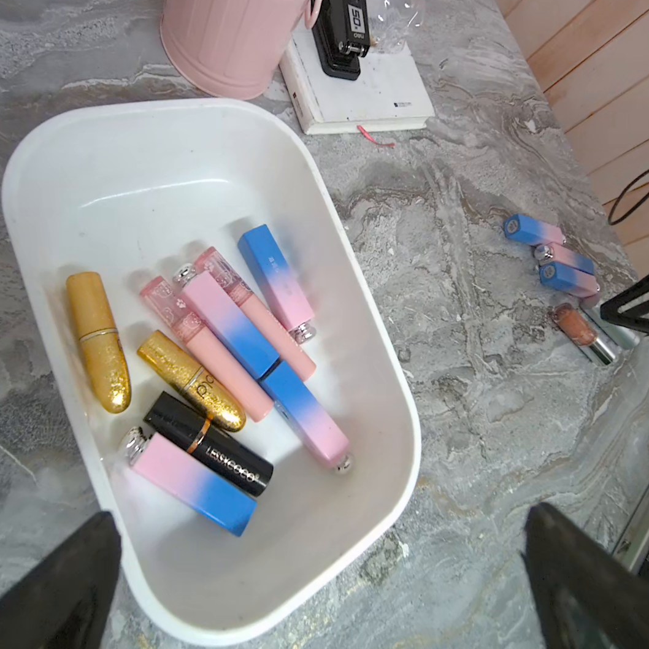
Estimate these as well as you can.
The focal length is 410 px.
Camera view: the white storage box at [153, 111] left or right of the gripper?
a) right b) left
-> b
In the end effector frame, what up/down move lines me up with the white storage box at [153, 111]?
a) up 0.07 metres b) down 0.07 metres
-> a
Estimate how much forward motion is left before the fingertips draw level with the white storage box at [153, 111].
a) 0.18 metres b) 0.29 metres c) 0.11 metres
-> a
